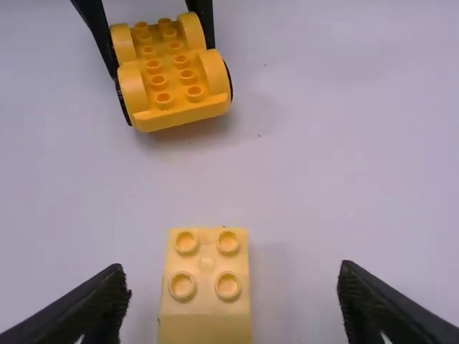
The move that takes the tool tip to the block near <204, 309>, in its own frame, is 0.9 cm left, 0.9 cm down and 0.5 cm back.
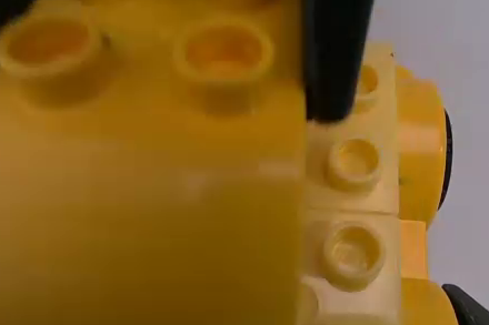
The move that takes the tool tip to the yellow block near <117, 226>, in its own frame, is 1.5 cm left, 5.1 cm up and 4.0 cm back.
